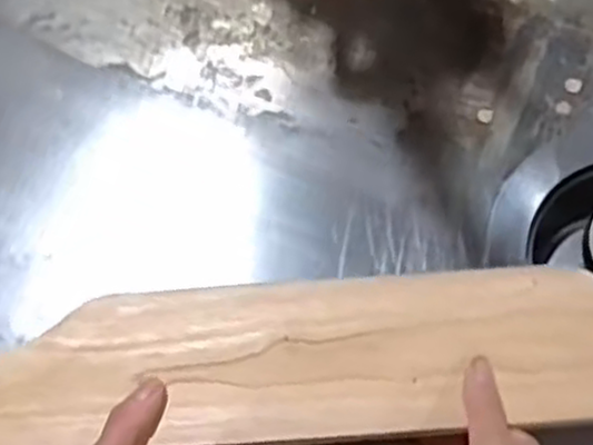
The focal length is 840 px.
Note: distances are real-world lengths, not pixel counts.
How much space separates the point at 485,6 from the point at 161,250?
31.8cm

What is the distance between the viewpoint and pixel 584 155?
24.32 inches

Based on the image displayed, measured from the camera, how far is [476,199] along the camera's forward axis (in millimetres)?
610

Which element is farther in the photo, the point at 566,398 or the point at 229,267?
the point at 229,267

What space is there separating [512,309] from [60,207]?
0.324m

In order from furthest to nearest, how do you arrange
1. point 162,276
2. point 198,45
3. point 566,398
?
point 198,45 > point 162,276 > point 566,398

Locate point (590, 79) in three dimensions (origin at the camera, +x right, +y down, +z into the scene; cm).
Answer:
(22.7, -11.1, 64.1)

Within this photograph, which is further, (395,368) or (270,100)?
(270,100)

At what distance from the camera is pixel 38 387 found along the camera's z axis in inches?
19.72

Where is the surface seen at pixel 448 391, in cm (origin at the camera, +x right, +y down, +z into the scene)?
(9.0, 9.9, 48.4)

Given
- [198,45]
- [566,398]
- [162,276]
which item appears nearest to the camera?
[566,398]

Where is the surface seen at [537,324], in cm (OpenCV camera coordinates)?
(14.5, 6.1, 49.1)

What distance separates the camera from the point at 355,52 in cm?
65.8

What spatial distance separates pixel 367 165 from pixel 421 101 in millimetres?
66

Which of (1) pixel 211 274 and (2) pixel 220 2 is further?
(2) pixel 220 2

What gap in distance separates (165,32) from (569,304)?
37.2cm

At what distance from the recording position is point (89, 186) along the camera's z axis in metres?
0.618

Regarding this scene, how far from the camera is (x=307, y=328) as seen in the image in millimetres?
506

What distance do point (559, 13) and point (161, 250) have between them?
0.362 metres

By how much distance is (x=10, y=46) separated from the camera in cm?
65.9

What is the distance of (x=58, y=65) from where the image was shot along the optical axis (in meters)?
0.657

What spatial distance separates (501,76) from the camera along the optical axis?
0.645 m

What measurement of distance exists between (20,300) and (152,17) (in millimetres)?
242
